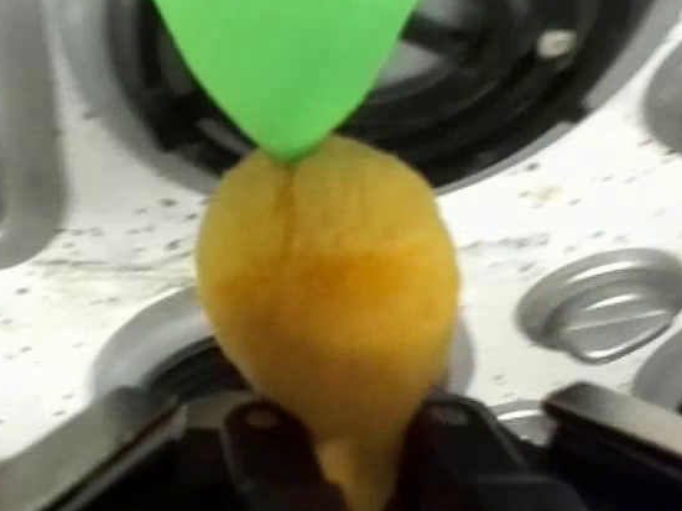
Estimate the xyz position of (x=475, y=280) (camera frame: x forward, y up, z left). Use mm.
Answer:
(294, -8, -40)

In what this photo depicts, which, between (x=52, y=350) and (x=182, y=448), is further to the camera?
(x=52, y=350)

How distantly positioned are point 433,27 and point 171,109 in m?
0.060

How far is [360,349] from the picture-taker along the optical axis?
0.440ft

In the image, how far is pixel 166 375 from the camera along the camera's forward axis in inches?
11.64

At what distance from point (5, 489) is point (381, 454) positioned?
5.7 cm

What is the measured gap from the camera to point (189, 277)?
273 mm

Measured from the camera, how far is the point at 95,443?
116 mm

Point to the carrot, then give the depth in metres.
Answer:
[328,277], 0.134 metres

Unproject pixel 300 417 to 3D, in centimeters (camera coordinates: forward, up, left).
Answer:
(13.5, -2.4, 0.6)

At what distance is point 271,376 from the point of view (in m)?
0.136

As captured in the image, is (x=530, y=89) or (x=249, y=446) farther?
(x=530, y=89)

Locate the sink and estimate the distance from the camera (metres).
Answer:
[19, 66], 0.197 metres

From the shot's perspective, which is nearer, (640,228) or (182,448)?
(182,448)

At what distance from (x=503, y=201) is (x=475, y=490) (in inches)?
6.43

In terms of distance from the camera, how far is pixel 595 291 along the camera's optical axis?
30.0 cm

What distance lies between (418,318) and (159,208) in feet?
0.416

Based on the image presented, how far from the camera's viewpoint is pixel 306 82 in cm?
13.3

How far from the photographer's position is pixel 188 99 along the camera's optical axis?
207 mm
